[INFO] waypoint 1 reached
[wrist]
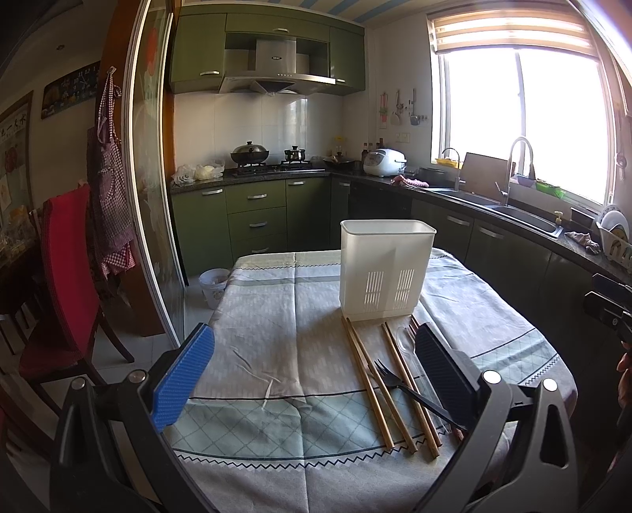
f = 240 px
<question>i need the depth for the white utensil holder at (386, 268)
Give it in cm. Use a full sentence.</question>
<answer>In this image, the depth of the white utensil holder at (386, 268) is roughly 35.0 cm.</answer>
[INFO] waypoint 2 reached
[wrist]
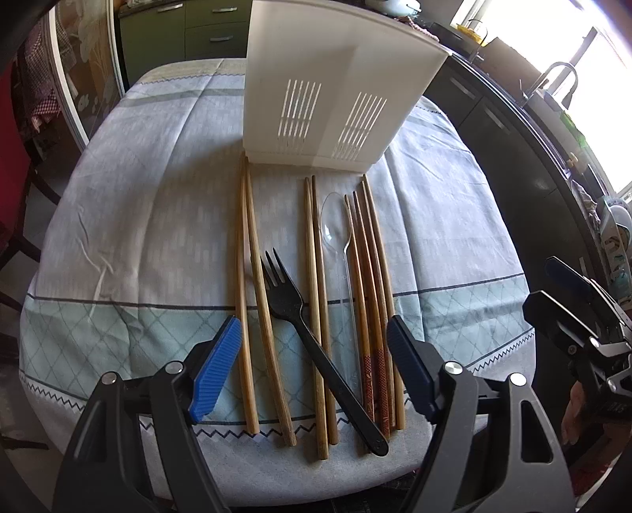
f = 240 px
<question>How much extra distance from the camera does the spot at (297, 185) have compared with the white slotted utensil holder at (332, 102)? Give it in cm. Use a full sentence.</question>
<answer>The difference in camera distance, the spot at (297, 185) minus the white slotted utensil holder at (332, 102), is 6.1 cm.</answer>
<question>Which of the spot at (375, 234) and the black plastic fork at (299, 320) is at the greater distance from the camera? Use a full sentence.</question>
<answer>In this photo, of the spot at (375, 234) and the black plastic fork at (299, 320), the more distant one is the spot at (375, 234).</answer>
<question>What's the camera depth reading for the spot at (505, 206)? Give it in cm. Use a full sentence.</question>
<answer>The spot at (505, 206) appears at a camera distance of 65.0 cm.</answer>
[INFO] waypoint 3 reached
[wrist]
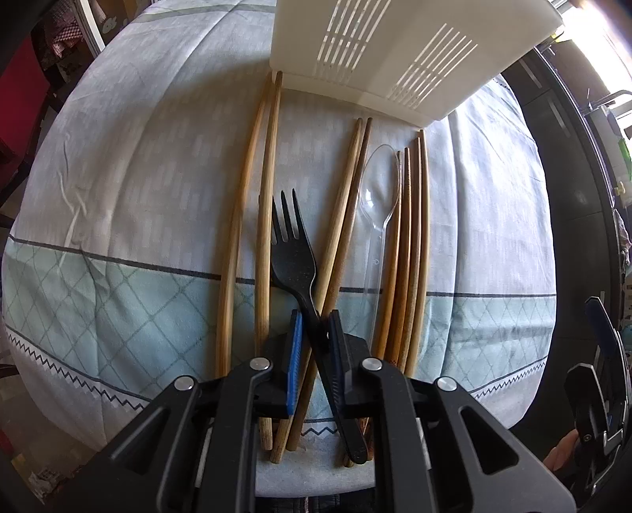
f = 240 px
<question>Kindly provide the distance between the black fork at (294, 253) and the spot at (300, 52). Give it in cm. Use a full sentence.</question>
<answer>Measured in 3D, the distance from the black fork at (294, 253) to the spot at (300, 52) is 12.3 cm.</answer>
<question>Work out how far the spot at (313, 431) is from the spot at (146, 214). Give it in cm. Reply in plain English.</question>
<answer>Straight-line distance, the spot at (313, 431) to the spot at (146, 214): 16.6 cm.</answer>
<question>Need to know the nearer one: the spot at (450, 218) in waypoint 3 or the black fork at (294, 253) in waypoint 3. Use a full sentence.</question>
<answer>Between the black fork at (294, 253) in waypoint 3 and the spot at (450, 218) in waypoint 3, the nearer to the camera turns out to be the black fork at (294, 253) in waypoint 3.</answer>
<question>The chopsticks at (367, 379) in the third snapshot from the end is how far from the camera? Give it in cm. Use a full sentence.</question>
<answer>Relative to the camera, the chopsticks at (367, 379) in the third snapshot from the end sits at a depth of 27.9 cm.</answer>
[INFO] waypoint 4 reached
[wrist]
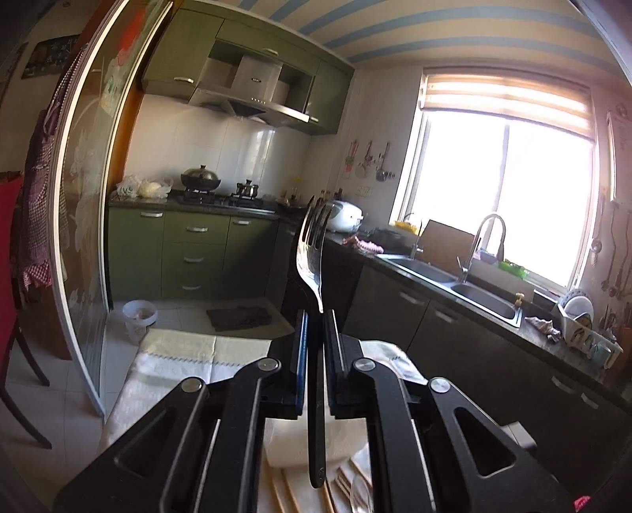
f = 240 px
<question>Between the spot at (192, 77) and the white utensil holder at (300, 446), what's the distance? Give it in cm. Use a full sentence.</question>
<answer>A string stretched from the spot at (192, 77) to the white utensil holder at (300, 446) would measure 193.4 cm.</answer>
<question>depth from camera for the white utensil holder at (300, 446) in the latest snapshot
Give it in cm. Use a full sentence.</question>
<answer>The camera is separated from the white utensil holder at (300, 446) in the latest snapshot by 21.1 cm.</answer>
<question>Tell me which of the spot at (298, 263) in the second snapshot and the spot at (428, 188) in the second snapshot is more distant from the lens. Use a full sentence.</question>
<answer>Between the spot at (298, 263) in the second snapshot and the spot at (428, 188) in the second snapshot, the one lying at greater depth is the spot at (428, 188) in the second snapshot.</answer>
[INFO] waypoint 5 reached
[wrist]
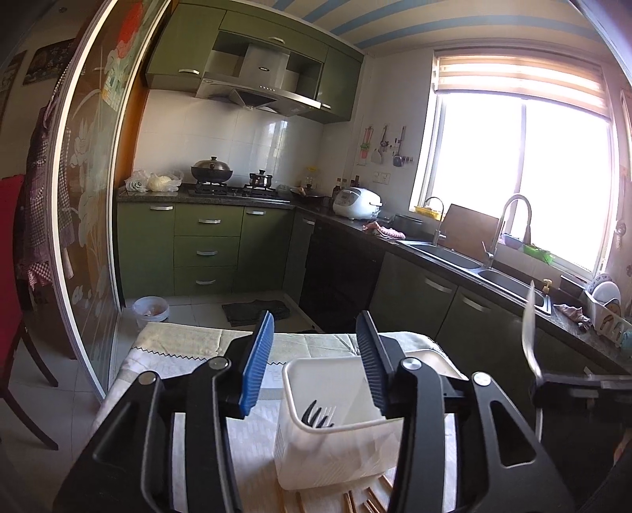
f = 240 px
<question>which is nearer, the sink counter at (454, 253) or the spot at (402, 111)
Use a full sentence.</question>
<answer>Between the spot at (402, 111) and the sink counter at (454, 253), the nearer to the camera turns out to be the sink counter at (454, 253).</answer>
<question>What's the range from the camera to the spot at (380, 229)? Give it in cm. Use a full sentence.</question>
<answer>The range from the camera to the spot at (380, 229) is 115.3 cm.</answer>
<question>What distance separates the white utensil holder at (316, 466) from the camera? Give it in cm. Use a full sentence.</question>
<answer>The white utensil holder at (316, 466) lies at roughly 13.4 cm from the camera.</answer>
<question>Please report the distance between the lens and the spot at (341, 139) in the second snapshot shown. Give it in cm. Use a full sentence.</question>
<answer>The distance from the camera to the spot at (341, 139) in the second snapshot shown is 19.4 cm.</answer>
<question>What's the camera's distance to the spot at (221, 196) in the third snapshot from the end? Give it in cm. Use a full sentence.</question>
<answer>The z-distance from the camera to the spot at (221, 196) in the third snapshot from the end is 12.8 cm.</answer>
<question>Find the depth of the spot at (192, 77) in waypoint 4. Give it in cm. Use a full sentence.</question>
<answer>The camera is separated from the spot at (192, 77) in waypoint 4 by 117.0 cm.</answer>
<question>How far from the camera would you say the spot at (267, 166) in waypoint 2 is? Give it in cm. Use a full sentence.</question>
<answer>The spot at (267, 166) in waypoint 2 sits 21.8 cm from the camera.</answer>
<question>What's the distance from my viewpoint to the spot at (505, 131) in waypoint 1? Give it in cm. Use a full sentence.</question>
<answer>The distance between the lens and the spot at (505, 131) in waypoint 1 is 106.4 cm.</answer>
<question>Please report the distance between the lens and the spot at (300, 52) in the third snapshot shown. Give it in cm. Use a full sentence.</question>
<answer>Looking through the camera, the spot at (300, 52) in the third snapshot shown is about 10.6 cm away.</answer>
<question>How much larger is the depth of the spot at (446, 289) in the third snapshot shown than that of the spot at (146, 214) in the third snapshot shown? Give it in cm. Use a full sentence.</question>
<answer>How much farther the spot at (446, 289) in the third snapshot shown is than the spot at (146, 214) in the third snapshot shown from the camera: 3.6 cm.</answer>
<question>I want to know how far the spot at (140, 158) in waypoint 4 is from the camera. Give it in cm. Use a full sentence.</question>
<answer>The z-distance from the camera to the spot at (140, 158) in waypoint 4 is 146.0 cm.</answer>
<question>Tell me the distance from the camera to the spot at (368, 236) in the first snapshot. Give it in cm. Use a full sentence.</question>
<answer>The depth of the spot at (368, 236) in the first snapshot is 32.1 cm.</answer>
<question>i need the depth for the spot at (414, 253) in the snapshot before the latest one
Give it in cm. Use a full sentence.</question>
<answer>The distance between the lens and the spot at (414, 253) in the snapshot before the latest one is 141.7 cm.</answer>
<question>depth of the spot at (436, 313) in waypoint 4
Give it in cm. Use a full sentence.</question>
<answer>From where the picture was taken, the spot at (436, 313) in waypoint 4 is about 87.7 cm away.</answer>
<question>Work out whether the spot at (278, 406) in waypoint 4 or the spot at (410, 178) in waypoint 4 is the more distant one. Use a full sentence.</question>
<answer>Between the spot at (278, 406) in waypoint 4 and the spot at (410, 178) in waypoint 4, the one lying at greater depth is the spot at (410, 178) in waypoint 4.</answer>
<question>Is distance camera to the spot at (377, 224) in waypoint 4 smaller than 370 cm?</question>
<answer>Yes</answer>
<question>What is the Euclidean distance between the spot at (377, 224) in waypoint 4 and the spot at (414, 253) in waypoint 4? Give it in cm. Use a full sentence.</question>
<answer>As the crow flies, the spot at (377, 224) in waypoint 4 to the spot at (414, 253) in waypoint 4 is 46.1 cm.</answer>
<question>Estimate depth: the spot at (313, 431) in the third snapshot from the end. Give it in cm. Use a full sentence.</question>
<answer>The depth of the spot at (313, 431) in the third snapshot from the end is 12.4 cm.</answer>
